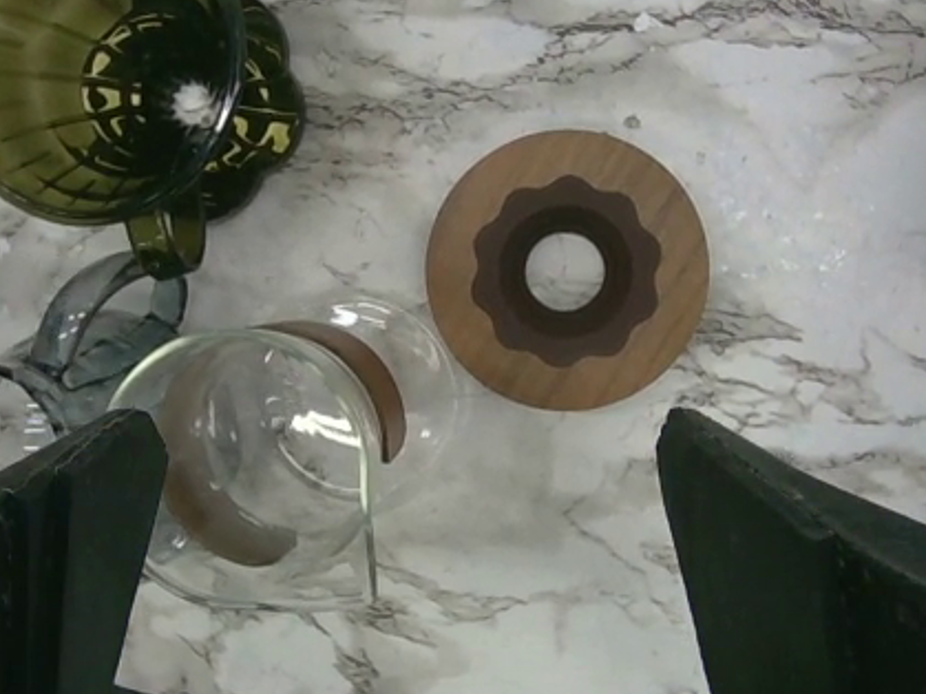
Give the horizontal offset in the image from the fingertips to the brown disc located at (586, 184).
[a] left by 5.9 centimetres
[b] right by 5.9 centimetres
[b]
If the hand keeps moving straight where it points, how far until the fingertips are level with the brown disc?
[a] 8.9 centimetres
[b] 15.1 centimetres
[b]
